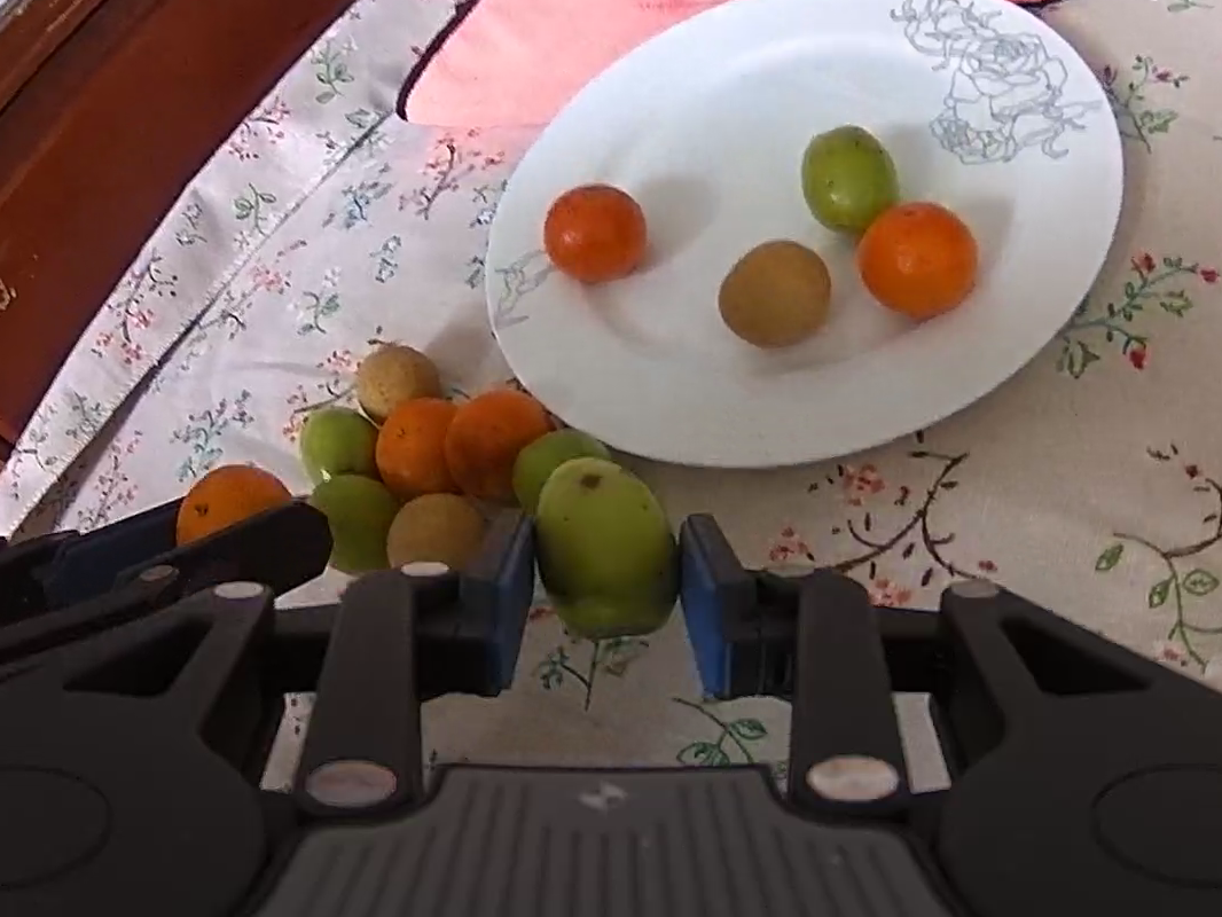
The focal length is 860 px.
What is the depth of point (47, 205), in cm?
37.3
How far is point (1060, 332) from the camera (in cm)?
19.7
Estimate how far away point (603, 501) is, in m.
0.139
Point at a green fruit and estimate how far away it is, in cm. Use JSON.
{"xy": [851, 179], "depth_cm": 22.4}
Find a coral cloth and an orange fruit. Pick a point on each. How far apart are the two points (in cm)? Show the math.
Coral cloth: pixel (564, 13), depth ≈ 35.9 cm
Orange fruit: pixel (914, 257), depth ≈ 19.6 cm
Offset across the image ≈ 15.3 cm
Depth offset = 35.9 - 19.6 = 16.3 cm
Straight-line distance = √(offset across the image² + depth offset²) = √(15.3² + 16.3²) = 22.4 cm
